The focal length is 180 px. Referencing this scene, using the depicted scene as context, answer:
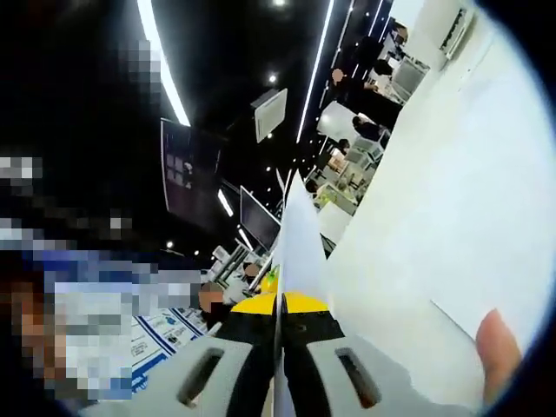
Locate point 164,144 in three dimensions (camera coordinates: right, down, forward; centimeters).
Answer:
(-52.6, -30.6, 68.4)

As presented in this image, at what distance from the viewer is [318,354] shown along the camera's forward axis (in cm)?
4.9

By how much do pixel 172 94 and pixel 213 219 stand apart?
57.06 inches

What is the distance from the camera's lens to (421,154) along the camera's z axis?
0.878ft

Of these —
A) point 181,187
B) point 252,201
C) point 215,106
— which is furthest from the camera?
point 215,106

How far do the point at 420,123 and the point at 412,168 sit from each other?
0.205 m

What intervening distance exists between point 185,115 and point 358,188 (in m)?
4.093

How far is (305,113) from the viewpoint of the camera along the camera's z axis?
4.521m

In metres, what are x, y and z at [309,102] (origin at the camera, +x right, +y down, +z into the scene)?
(0.841, -2.936, 4.303)

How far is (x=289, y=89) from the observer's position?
131.96 inches

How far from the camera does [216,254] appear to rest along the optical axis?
463.9cm

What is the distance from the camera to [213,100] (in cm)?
221.3

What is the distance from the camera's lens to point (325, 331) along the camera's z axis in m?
0.066

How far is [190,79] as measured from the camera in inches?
65.60

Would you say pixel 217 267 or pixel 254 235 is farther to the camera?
pixel 217 267

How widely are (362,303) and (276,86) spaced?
3.820 meters

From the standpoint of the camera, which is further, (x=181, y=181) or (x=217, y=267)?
(x=217, y=267)
